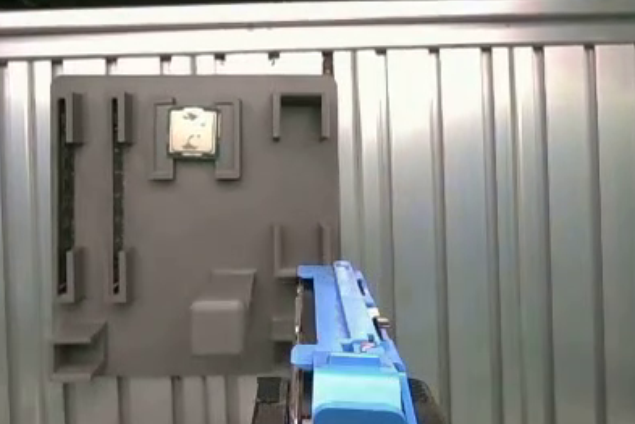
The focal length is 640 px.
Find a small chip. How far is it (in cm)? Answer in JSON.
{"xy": [191, 133], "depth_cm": 45.1}
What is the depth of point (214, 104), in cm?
45.6
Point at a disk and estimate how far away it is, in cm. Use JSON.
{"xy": [349, 364], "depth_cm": 13.5}
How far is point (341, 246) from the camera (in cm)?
47.6
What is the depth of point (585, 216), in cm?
48.5
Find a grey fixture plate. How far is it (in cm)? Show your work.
Pixel: (196, 232)
Opposite edges: (195, 76), (195, 376)
Apparent span = 376 - 76 = 300 px
Real span: about 21.8 cm
Depth = focal length * real span / apparent span = 640 * 21.8 / 300 = 46.5 cm
